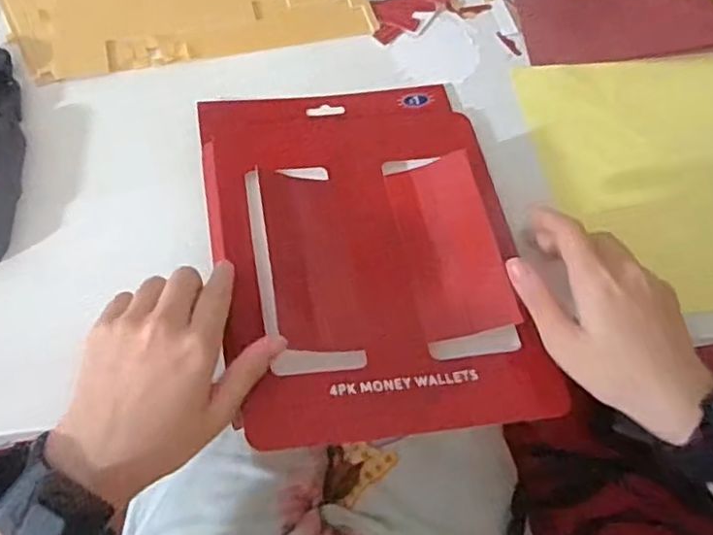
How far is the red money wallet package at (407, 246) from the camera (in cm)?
42.7
